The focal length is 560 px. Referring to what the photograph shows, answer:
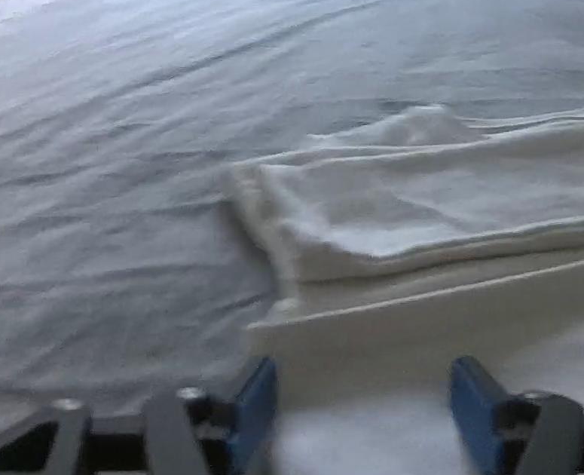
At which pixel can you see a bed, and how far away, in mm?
[66, 128], 381 mm

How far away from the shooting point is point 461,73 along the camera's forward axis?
38.6 centimetres

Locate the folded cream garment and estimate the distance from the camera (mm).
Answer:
[556, 196], 220 mm

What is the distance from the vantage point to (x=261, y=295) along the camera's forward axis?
20.5cm

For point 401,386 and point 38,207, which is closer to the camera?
point 401,386

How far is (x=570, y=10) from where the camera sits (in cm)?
54.7

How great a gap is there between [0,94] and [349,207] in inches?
17.28

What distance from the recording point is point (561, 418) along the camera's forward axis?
8.8 centimetres

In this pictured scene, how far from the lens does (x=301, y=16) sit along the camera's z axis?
1.926ft

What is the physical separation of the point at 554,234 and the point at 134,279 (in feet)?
0.531

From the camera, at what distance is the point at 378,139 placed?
28.8 centimetres

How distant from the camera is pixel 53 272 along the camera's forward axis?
23.1 centimetres

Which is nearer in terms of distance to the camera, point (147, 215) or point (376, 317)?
point (376, 317)

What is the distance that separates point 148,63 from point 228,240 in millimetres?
326

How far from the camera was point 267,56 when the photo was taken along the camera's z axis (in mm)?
468

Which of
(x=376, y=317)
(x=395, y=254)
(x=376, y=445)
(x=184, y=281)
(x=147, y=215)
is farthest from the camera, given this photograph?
(x=147, y=215)

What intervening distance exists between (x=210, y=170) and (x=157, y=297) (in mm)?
103

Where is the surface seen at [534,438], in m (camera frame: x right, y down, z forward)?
(0.039, 0.033, 0.082)

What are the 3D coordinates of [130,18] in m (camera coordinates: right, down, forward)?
(-0.234, -0.305, 0.728)
